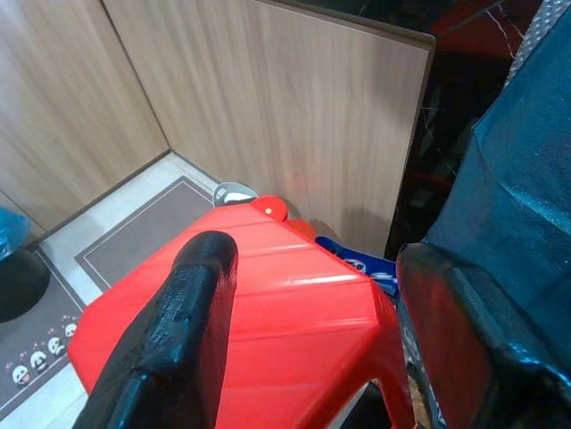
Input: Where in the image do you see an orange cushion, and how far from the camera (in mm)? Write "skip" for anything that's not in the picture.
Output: skip
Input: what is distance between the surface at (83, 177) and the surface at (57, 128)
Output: 186 mm.
